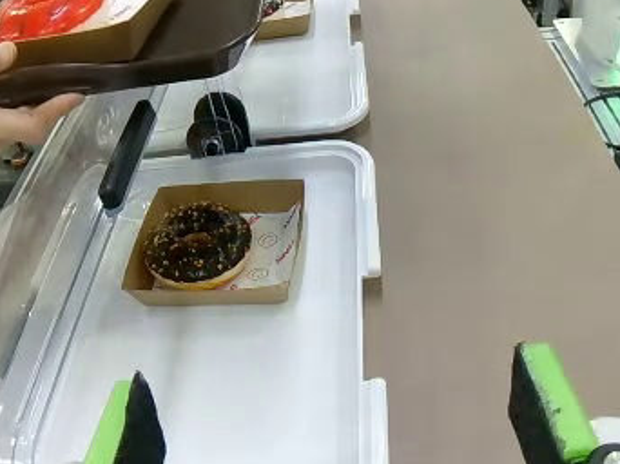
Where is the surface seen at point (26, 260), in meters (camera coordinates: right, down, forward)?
(-0.155, 0.017, 0.338)

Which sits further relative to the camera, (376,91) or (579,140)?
(376,91)

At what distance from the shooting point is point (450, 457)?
0.41 metres

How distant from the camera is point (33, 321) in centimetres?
30.0

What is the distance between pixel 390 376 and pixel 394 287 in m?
0.09

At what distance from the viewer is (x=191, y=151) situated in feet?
2.10

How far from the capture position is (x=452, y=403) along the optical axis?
445mm

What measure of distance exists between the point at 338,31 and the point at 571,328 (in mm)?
536

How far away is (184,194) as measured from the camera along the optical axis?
1.980 feet

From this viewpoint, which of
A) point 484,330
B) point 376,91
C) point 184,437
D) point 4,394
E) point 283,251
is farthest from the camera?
point 376,91

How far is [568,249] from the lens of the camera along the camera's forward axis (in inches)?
20.93

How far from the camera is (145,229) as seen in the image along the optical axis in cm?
57.6

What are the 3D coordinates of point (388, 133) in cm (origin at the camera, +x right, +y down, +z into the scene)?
(8.4, -10.3, 68.4)

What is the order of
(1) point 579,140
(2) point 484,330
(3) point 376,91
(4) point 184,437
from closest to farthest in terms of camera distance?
(4) point 184,437 < (2) point 484,330 < (1) point 579,140 < (3) point 376,91

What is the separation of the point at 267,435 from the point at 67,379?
17.4 cm

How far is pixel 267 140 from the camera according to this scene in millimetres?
668

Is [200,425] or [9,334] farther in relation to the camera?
[200,425]

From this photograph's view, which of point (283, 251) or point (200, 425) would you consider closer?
point (200, 425)

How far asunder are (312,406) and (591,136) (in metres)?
0.41

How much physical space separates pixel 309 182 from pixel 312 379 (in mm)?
217

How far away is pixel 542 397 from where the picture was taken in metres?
0.12

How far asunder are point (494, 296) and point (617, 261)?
11.4 cm

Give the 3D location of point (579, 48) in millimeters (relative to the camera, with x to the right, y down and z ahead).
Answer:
(461, -304, 1022)
